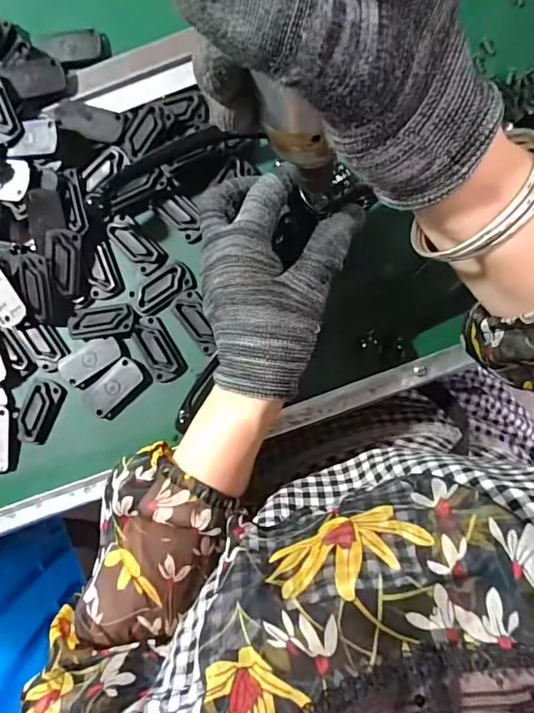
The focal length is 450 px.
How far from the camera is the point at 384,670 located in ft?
0.583

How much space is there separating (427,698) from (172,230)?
12.16 inches

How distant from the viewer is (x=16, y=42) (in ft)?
1.099

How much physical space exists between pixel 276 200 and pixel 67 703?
268 millimetres

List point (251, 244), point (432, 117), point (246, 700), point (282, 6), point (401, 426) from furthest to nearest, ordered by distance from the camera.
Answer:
point (401, 426) > point (251, 244) > point (246, 700) > point (432, 117) > point (282, 6)

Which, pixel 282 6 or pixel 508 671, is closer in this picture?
pixel 282 6

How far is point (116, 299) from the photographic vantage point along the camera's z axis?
343 millimetres

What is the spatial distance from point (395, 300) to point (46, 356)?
0.264 meters

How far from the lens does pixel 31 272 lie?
32.2cm

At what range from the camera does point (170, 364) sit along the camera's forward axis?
33.6 centimetres

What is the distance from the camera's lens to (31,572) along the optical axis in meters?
0.564

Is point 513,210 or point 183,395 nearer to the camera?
point 513,210

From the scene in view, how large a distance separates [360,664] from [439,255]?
0.170 meters

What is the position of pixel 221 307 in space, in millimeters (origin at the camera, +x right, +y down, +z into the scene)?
(-27, -28, 268)

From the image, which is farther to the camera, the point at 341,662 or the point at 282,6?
the point at 341,662

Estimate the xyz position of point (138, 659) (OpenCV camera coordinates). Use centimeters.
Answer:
(-6.7, 15.6, 23.5)

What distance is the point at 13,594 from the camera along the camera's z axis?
1.708 feet

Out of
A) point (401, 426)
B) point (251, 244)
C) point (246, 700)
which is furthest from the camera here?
point (401, 426)

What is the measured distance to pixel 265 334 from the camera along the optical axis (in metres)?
0.256

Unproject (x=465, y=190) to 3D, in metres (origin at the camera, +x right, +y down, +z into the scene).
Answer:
(0.077, -0.064, 0.176)

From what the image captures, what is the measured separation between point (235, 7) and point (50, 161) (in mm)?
262

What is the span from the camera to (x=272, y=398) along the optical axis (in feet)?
0.866

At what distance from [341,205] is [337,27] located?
0.462ft
